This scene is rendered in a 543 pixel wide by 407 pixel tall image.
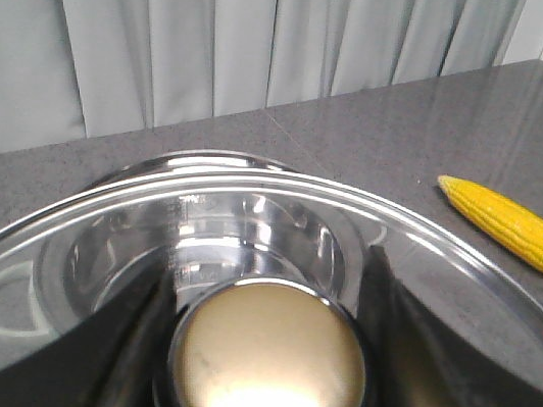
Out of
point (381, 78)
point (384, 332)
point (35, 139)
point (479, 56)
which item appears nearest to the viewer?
point (384, 332)

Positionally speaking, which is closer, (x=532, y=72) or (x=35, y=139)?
(x=35, y=139)

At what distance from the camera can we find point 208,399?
0.298 ft

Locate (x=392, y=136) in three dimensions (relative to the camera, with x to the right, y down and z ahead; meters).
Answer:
(0.188, -0.105, 0.775)

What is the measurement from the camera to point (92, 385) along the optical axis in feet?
0.24

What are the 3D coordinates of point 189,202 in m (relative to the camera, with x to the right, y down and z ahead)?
(-0.033, 0.000, 0.203)

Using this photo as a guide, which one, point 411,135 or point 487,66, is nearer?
point 411,135

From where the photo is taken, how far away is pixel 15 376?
7.3cm

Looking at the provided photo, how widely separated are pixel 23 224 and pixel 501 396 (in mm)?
151

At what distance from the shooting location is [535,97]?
0.93 meters

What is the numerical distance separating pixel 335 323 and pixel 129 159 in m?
0.60

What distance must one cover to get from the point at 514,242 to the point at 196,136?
441 millimetres

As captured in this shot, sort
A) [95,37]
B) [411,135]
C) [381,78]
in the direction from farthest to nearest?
[381,78]
[411,135]
[95,37]

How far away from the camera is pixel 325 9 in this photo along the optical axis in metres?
0.75

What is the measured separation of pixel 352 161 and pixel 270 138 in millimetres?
127

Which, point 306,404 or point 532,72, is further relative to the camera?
point 532,72

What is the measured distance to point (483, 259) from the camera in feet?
0.62

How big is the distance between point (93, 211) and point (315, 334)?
0.369 feet

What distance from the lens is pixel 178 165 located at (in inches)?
17.70

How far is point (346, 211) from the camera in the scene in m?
0.21

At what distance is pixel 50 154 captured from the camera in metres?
0.66

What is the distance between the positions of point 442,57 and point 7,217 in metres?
0.79

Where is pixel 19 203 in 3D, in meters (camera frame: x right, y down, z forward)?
(-0.289, 0.000, 0.583)
